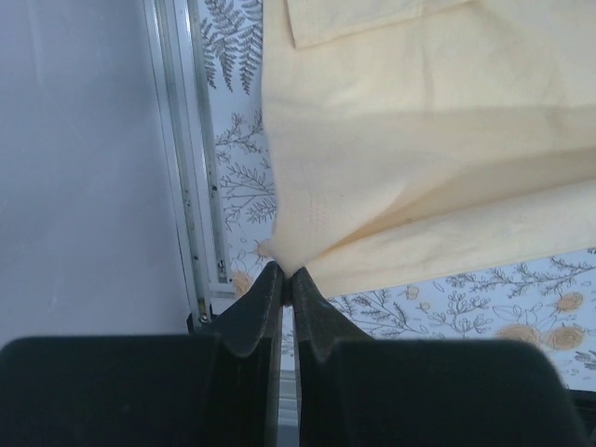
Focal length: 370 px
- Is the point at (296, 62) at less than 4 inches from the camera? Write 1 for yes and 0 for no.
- 0
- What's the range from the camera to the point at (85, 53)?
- 8.6 inches
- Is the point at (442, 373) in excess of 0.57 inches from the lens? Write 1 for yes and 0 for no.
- 1
